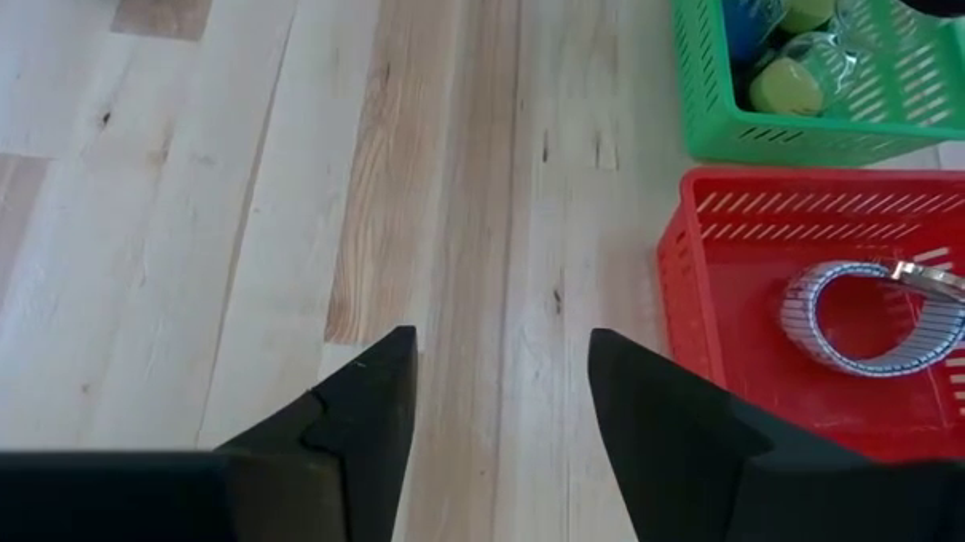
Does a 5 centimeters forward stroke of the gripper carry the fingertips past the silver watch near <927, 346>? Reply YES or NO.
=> NO.
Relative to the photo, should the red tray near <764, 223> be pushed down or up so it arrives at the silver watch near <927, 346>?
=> down
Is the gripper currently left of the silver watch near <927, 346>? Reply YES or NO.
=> YES.
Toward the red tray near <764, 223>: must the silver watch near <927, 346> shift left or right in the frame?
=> left
